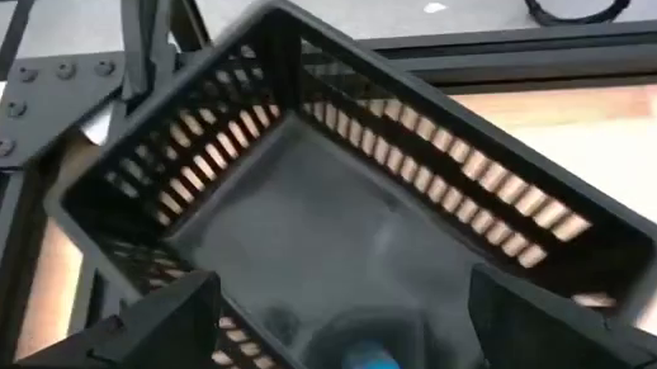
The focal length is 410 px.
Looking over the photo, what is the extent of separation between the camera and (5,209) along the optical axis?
167 mm

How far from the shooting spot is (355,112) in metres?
0.164

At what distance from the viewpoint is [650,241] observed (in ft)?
0.369

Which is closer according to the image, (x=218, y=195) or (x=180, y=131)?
(x=180, y=131)

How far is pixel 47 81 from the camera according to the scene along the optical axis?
189 mm

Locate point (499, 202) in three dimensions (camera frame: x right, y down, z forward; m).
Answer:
(0.059, 0.006, 0.145)

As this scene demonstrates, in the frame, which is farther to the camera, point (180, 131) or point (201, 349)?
point (180, 131)

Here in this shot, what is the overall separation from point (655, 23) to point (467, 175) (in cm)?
11.7

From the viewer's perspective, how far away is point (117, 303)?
0.152 m

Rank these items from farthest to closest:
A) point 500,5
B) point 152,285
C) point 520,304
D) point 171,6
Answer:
point 500,5 → point 171,6 → point 152,285 → point 520,304

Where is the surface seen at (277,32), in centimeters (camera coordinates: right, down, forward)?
(-2.0, -5.8, 15.8)

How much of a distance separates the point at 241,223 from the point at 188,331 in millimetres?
97

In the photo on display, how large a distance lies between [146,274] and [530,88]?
17.9 cm

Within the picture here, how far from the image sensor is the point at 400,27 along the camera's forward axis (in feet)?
4.248

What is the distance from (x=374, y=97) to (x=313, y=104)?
3.6cm

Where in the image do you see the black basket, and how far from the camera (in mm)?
(315, 190), 179 mm

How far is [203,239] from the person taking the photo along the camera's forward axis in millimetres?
173

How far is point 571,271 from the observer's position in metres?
0.137
